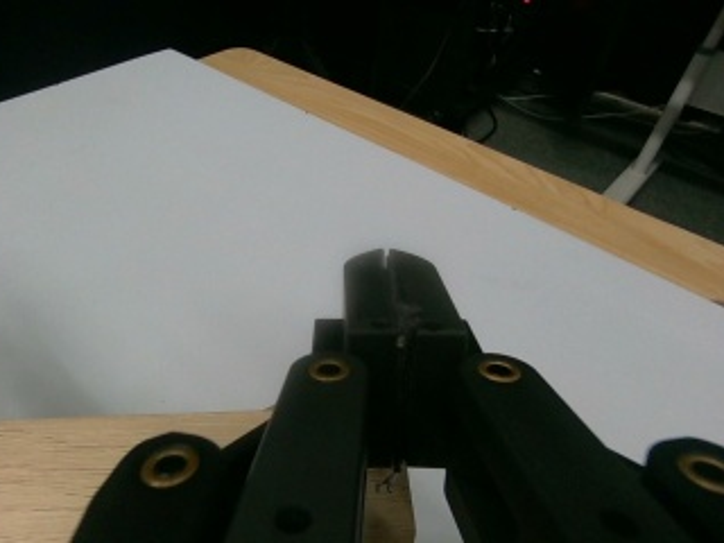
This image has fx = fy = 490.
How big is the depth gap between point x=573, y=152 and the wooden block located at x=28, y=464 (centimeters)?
157.4 cm

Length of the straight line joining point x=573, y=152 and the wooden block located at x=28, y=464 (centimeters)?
179.8 cm

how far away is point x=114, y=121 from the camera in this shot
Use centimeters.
40.0 cm

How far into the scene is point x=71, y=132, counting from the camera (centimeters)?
38.4 cm

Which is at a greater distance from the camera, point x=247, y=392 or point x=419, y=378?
Point x=247, y=392

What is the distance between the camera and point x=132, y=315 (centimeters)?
25.9 cm

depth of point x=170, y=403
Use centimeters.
22.5 cm

